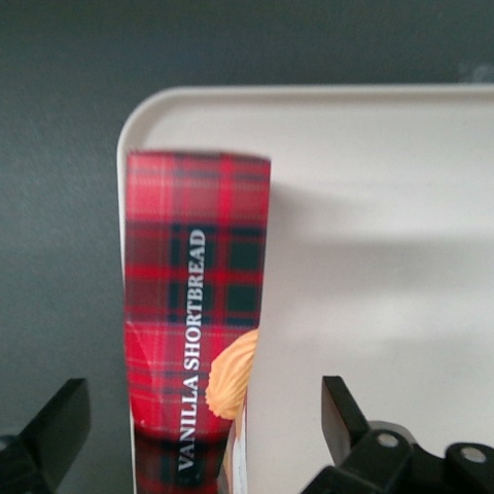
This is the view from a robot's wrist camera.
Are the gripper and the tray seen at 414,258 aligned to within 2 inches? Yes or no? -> No
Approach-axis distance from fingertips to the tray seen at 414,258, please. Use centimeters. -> Approximately 6.8 centimeters
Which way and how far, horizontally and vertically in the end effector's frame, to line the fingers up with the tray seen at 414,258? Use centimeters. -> Right: 11.5 centimeters; up: 3.8 centimeters
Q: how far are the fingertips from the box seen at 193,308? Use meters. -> Approximately 0.045 meters
